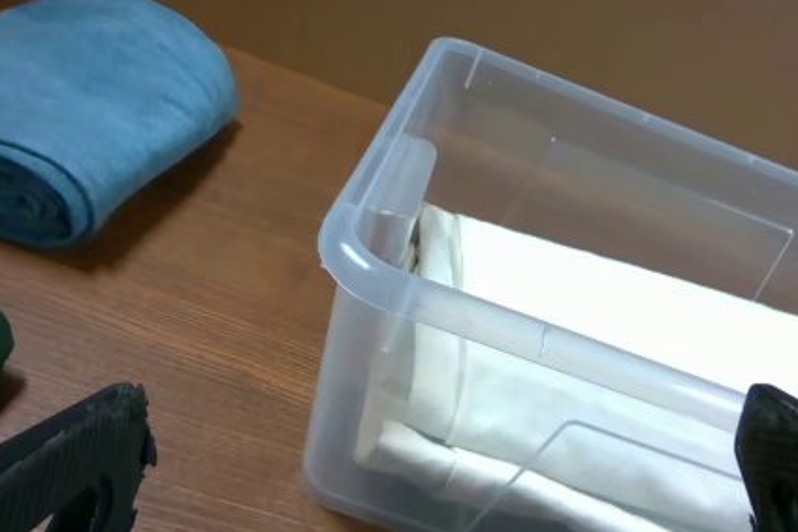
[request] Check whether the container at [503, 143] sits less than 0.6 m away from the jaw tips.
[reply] Yes.
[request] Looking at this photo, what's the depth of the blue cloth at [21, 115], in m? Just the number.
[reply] 0.321
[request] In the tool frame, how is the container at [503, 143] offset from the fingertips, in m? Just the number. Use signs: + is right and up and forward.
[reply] [0.036, -0.083, 0.331]
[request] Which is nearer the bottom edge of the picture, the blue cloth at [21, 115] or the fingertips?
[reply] The fingertips.
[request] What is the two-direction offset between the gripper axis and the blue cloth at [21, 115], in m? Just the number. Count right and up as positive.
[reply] [-0.228, -0.030]
